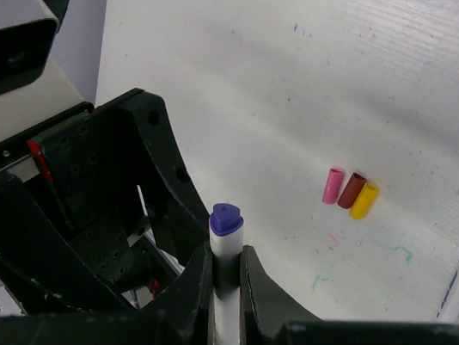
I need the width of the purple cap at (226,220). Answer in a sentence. I'd estimate 0.5 inches.
